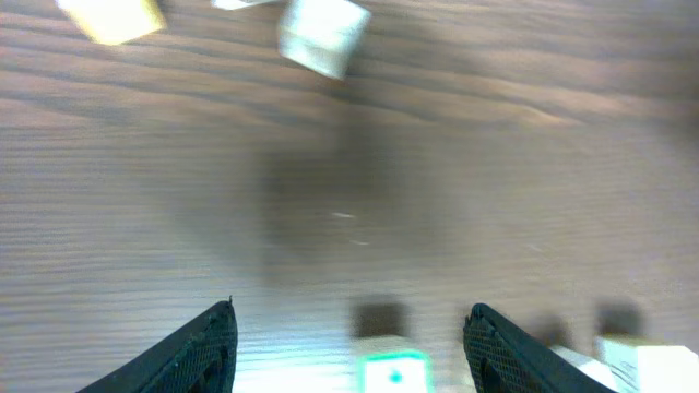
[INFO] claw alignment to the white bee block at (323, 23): 1 cm to the left, then 7 cm up
